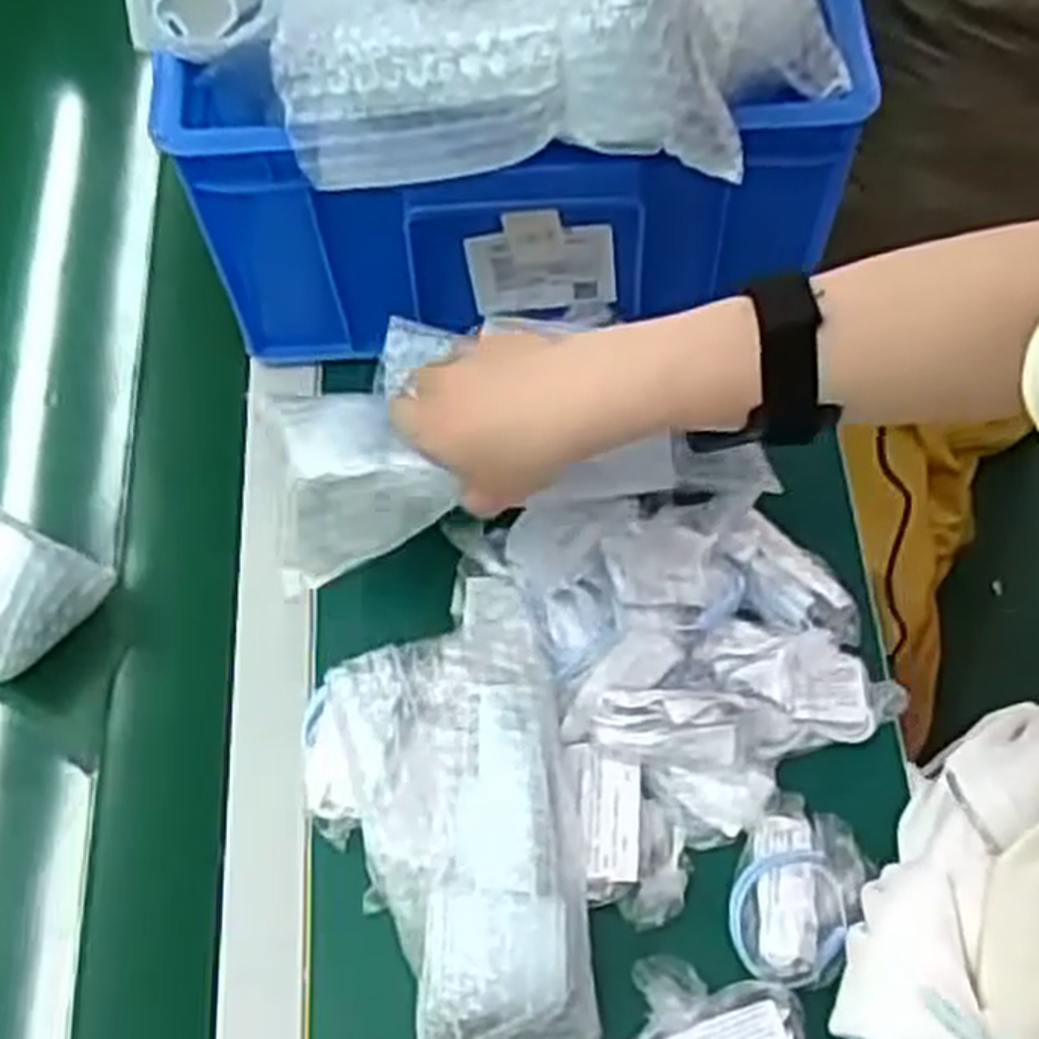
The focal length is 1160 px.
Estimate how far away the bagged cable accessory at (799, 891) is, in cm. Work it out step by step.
Edge pixels: (823, 814), (771, 983)
Actual size ≈ 8.3 cm
Apparent size = √((823 - 771)² + (983 - 814)²) = 177 px
Depth = focal length × actual size / apparent size = 1160 × 8.3 / 177 = 54.4 cm
